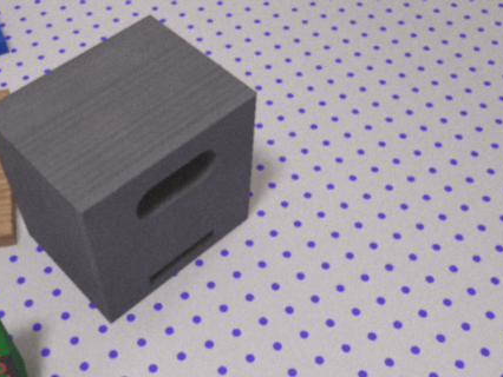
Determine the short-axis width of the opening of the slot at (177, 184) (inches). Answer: 0.7
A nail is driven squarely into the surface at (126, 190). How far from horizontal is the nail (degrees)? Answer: 1
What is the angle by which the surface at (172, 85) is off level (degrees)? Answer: 0
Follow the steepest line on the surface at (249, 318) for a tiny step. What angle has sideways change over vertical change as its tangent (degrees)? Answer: 90
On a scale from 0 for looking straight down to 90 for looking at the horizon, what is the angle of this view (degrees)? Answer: 38
